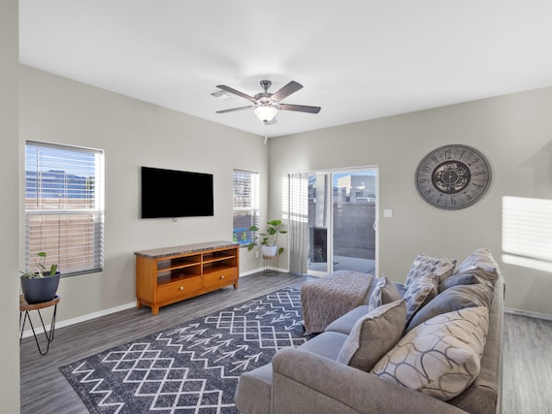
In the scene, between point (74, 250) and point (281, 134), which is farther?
point (281, 134)

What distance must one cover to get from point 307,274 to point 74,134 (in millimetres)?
4252

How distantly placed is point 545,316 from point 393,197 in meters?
2.29

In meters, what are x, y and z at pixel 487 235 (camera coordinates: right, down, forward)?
(2.77, 0.37, 3.94)

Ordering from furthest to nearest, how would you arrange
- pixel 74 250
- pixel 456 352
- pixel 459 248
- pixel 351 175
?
pixel 351 175 → pixel 459 248 → pixel 74 250 → pixel 456 352

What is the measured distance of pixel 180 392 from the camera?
6.99ft

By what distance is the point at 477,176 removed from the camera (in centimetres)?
397

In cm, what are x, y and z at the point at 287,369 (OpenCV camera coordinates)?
(5, 74, 136)

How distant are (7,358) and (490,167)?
4.97 meters

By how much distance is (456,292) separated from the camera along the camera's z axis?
1.58m

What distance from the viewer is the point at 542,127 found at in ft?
11.8

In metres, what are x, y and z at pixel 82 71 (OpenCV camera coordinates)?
(-2.03, -1.43, 3.12)

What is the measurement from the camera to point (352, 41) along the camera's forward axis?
2574 millimetres

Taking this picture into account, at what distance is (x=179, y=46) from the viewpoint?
2647 millimetres

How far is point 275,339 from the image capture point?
296 centimetres

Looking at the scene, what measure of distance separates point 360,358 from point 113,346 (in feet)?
8.26

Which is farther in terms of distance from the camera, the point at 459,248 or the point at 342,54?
the point at 459,248

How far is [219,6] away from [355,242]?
161 inches

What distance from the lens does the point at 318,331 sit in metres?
2.95

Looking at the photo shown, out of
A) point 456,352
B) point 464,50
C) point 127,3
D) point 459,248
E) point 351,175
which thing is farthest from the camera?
point 351,175

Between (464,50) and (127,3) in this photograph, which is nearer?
(127,3)

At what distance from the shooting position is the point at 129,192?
387 cm

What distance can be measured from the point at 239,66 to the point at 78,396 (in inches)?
121
